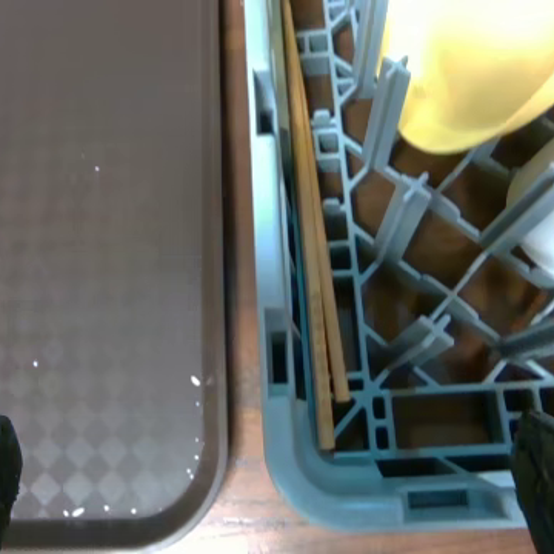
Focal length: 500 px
the dishwasher rack seen at [430, 496] left-right offset = right 0.054 m
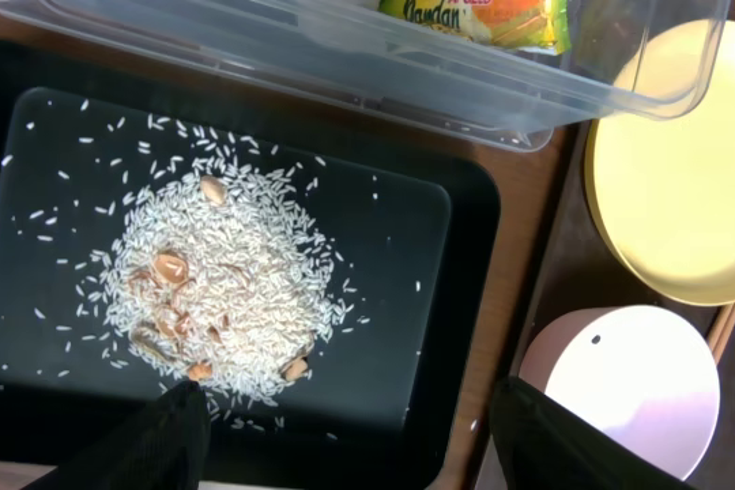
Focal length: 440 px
the black tray seen at [471, 294] left-right offset = right 0.072 m
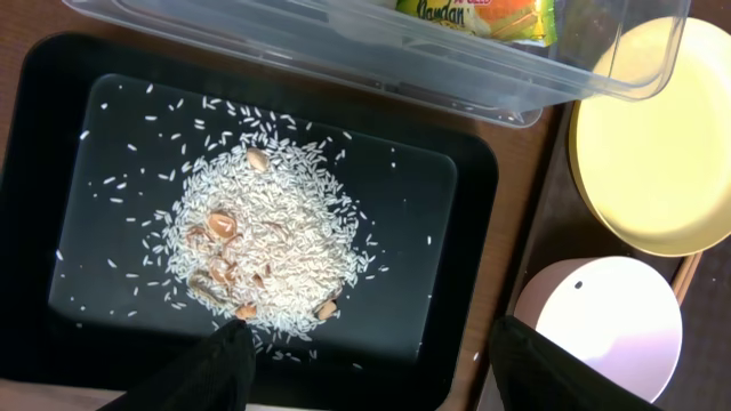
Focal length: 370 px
the black tray seen at [474, 263] left-right offset = right 0.071 m
